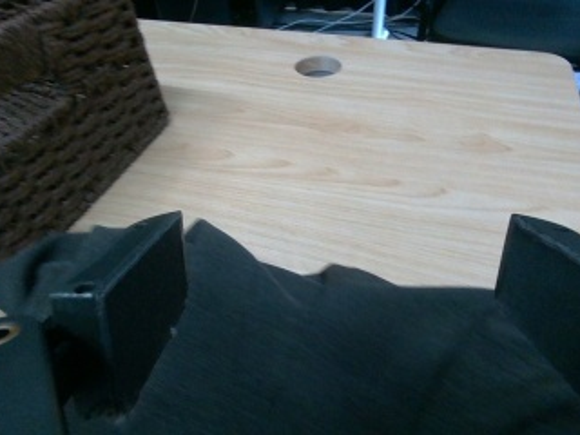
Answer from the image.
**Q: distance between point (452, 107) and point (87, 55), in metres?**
Approx. 0.290 metres

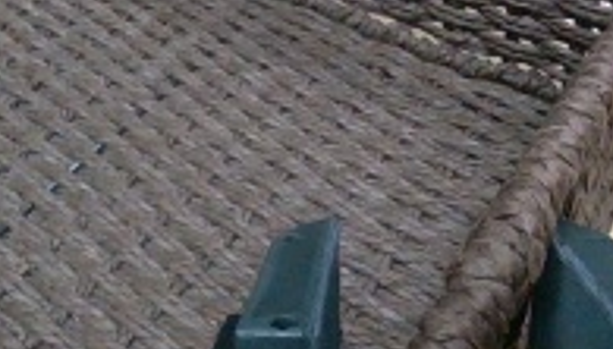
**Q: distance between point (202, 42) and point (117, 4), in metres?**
Approx. 0.055 metres

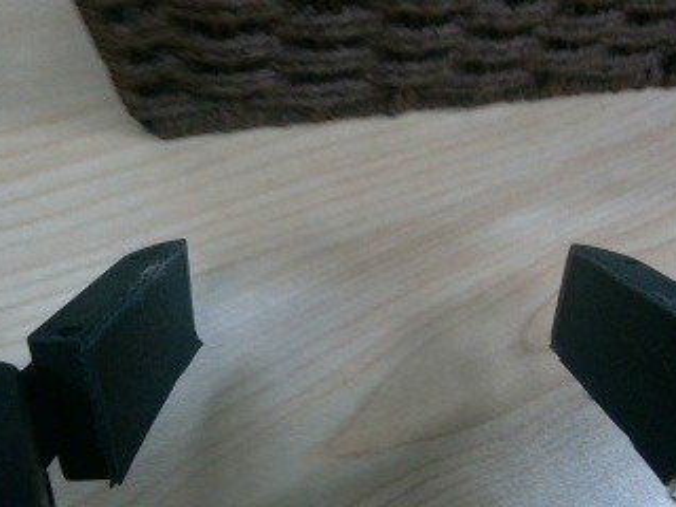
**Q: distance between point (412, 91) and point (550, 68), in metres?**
Approx. 0.048 metres

